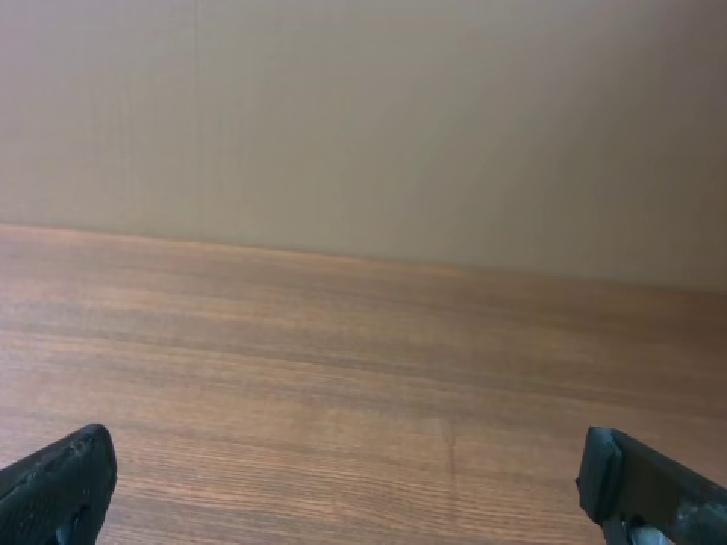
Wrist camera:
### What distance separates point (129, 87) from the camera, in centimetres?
56.3

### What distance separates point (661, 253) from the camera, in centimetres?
62.4

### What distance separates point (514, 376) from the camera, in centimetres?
43.5

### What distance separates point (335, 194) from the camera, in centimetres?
60.8

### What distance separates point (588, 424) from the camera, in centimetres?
38.6

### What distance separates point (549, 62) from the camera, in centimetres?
53.5

